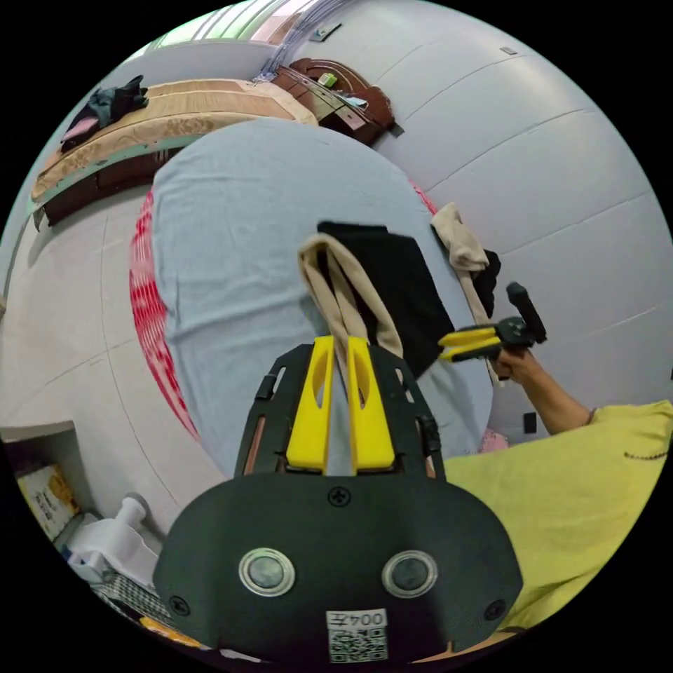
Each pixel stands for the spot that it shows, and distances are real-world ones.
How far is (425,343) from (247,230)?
0.436m

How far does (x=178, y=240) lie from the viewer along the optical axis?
0.203 m

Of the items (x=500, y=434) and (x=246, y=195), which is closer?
(x=246, y=195)

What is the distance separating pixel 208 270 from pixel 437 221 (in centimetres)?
89.6

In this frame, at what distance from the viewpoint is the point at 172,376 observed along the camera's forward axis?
178 mm

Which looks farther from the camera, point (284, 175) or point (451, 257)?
point (451, 257)

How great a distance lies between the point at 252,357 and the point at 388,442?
217mm

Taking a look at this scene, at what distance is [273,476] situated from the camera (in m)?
0.050

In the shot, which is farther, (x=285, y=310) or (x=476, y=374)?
(x=476, y=374)

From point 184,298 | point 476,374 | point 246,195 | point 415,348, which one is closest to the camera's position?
point 184,298

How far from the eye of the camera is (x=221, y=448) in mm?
189

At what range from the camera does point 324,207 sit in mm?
384

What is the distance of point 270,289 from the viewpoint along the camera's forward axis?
27.4 cm

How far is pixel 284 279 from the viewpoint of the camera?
29.2cm

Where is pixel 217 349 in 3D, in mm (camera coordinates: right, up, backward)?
(-150, -8, -216)

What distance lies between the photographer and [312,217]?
1.167 ft

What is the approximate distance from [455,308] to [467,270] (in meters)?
0.251

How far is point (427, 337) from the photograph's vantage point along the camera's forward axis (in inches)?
17.79

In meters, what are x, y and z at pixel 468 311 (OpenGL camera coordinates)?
(0.554, 0.136, -0.738)

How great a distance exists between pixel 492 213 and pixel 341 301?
1.218m

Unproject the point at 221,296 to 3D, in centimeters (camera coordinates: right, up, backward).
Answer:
(-15.7, 6.2, -23.0)

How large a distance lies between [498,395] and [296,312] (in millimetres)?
1557

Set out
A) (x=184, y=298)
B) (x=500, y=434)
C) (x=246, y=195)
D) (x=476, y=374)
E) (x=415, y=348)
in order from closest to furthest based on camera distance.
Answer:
(x=184, y=298)
(x=246, y=195)
(x=415, y=348)
(x=476, y=374)
(x=500, y=434)
